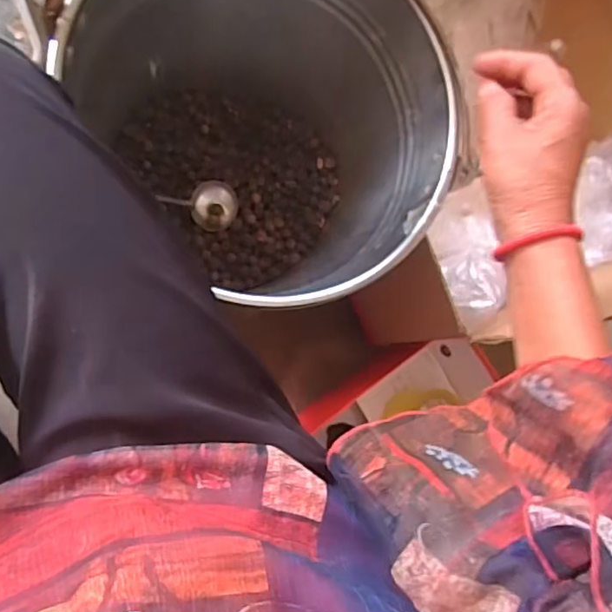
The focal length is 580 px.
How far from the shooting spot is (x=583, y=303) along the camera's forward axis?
1.190 feet

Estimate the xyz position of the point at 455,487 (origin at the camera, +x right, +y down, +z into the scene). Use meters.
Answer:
(0.084, 0.106, 0.349)

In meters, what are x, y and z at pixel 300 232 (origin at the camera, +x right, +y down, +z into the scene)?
(-0.010, -0.085, 0.692)

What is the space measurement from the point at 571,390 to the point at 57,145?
31.1 cm

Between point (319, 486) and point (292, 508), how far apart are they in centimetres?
2.3

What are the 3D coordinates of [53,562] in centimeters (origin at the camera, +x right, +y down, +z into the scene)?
(-12.2, 12.4, 26.1)

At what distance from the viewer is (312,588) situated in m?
0.26

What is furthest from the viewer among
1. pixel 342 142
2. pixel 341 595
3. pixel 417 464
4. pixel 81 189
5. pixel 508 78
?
pixel 342 142

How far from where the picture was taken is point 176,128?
69.2 cm

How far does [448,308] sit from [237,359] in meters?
0.32

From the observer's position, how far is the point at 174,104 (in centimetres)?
70.1

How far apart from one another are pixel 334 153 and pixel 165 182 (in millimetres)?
201

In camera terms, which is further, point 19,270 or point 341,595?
point 19,270

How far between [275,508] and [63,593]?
0.12 m

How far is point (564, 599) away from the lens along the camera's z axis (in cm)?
28.7

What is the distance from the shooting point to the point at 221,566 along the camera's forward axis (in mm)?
262

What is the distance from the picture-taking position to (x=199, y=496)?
32.6cm

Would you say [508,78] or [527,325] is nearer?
[527,325]

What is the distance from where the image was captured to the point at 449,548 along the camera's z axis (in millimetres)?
323

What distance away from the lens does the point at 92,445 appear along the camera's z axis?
1.078 feet

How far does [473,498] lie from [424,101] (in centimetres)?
36.2

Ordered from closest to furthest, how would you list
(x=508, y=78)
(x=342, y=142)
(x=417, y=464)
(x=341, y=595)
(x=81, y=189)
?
(x=341, y=595) < (x=81, y=189) < (x=417, y=464) < (x=508, y=78) < (x=342, y=142)
